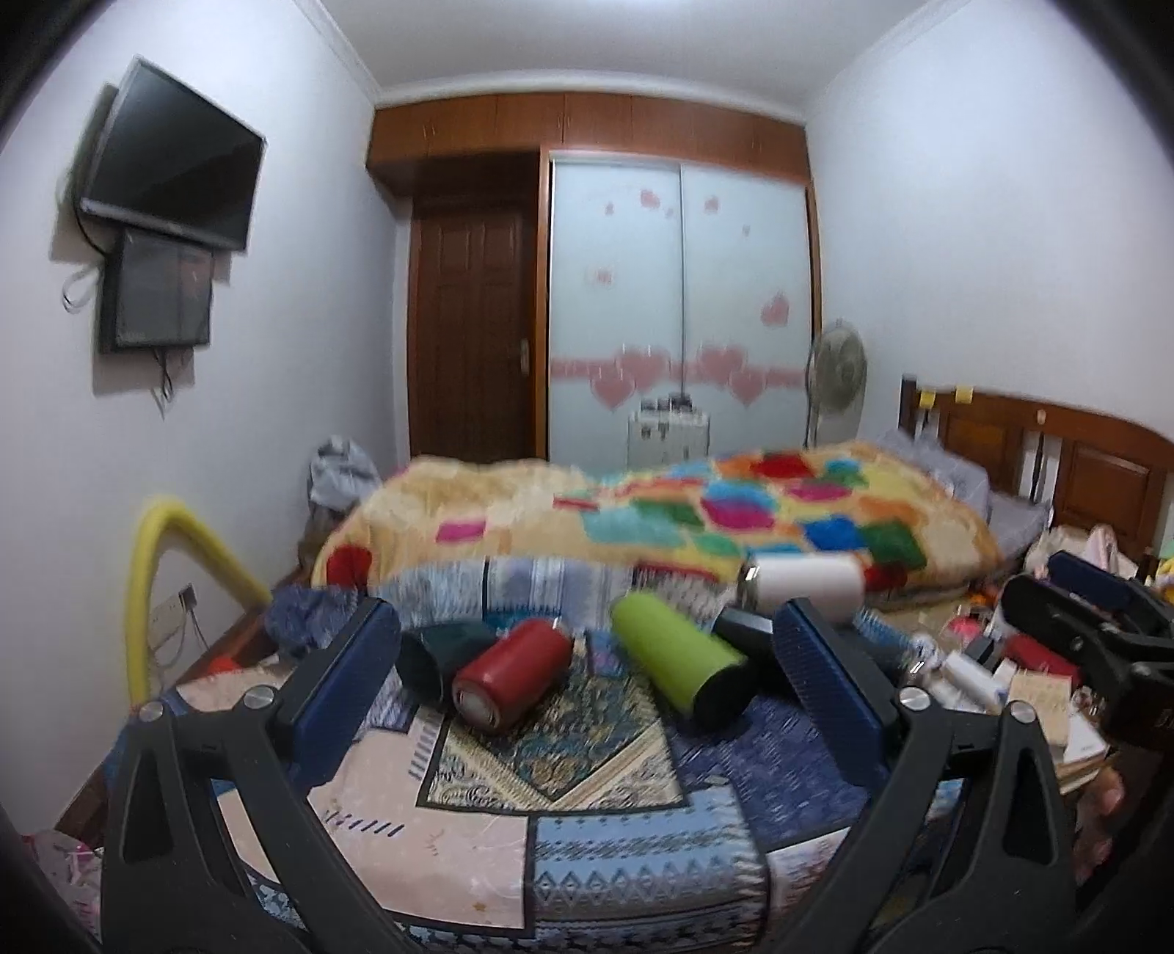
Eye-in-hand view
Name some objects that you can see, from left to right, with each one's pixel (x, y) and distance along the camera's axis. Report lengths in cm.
- wooden door: [470, 344], 273.6 cm
- red cylindrical bottle: [494, 691], 30.2 cm
- green cylindrical bottle: [706, 680], 29.9 cm
- electric fan: [836, 367], 174.2 cm
- colorful bed quilt: [905, 529], 84.1 cm

